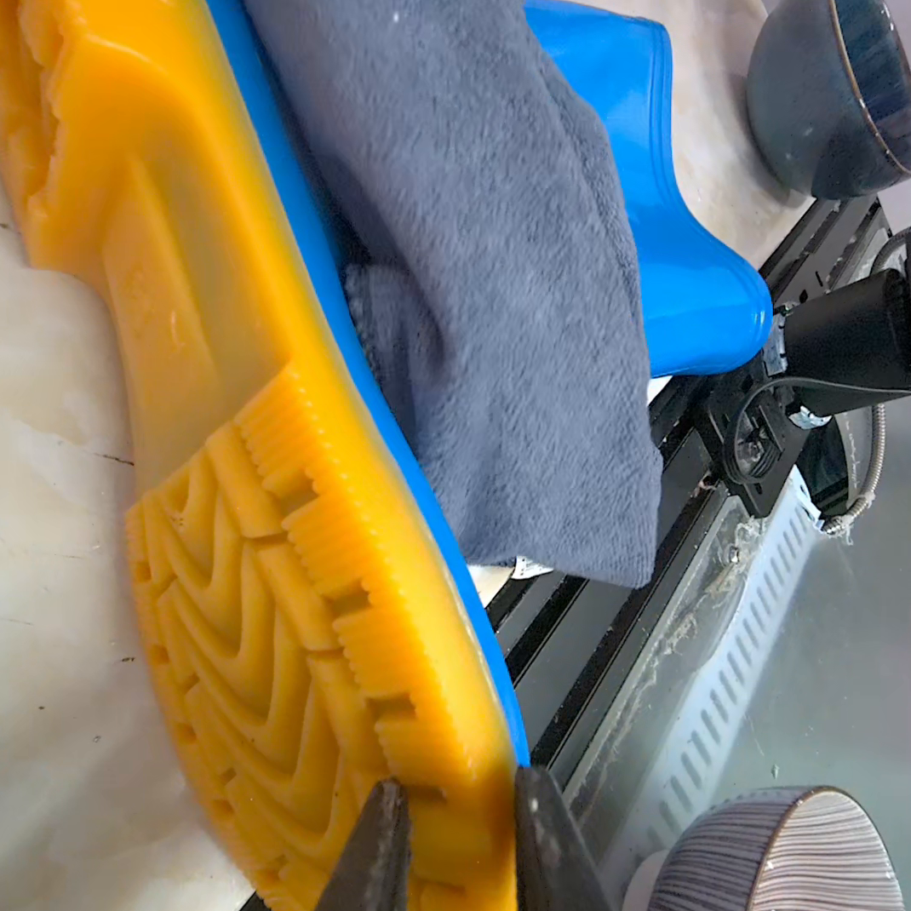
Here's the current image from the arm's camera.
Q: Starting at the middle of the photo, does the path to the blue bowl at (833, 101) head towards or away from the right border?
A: Towards
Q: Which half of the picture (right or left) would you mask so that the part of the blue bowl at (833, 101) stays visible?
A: Left
